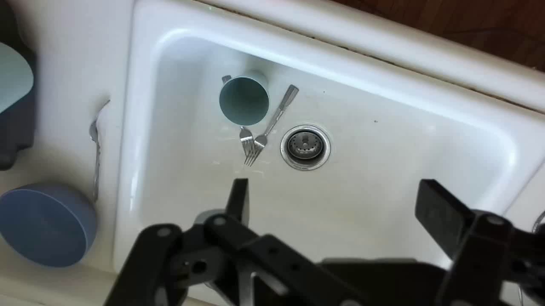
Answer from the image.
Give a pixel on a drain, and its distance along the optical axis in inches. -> (305,147), 21.7 inches
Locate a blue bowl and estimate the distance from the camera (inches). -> (47,225), 24.3 inches
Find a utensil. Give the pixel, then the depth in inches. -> (97,149), 21.5 inches
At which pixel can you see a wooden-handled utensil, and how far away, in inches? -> No wooden-handled utensil in view, so I can't say.
